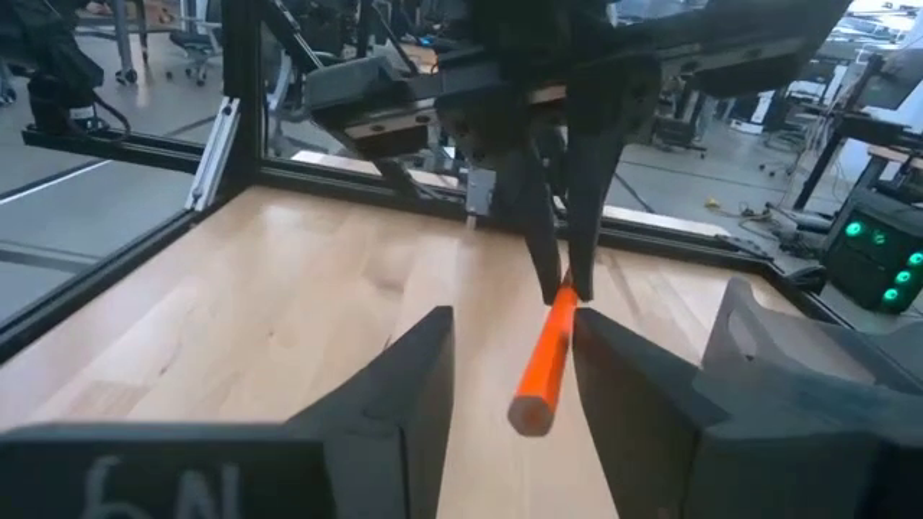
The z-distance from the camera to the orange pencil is 8 cm.
